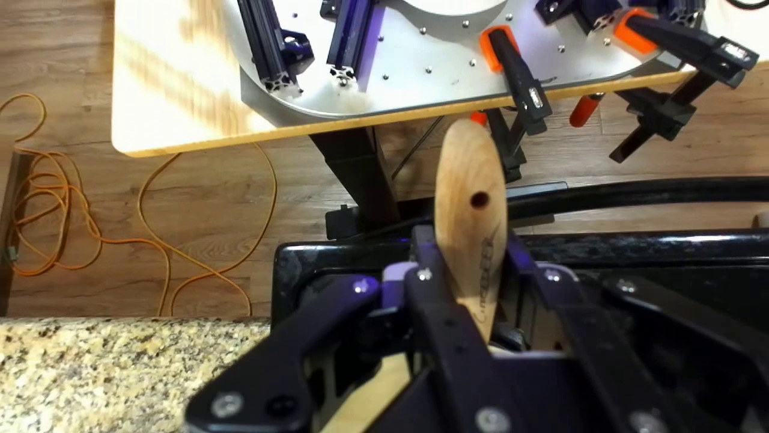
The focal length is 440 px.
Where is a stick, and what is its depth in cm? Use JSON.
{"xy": [471, 181], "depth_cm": 13.7}
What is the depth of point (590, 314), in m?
0.10
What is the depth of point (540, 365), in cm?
9.4
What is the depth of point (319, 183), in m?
1.34
